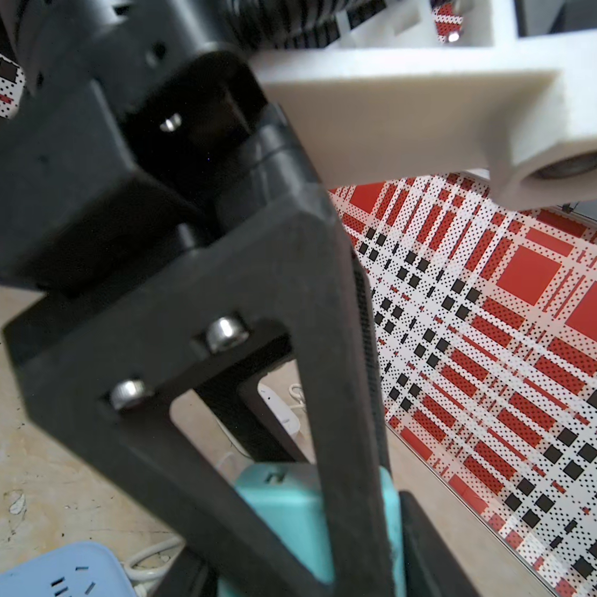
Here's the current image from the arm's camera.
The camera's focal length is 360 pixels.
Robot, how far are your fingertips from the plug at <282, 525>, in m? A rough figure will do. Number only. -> 0.02
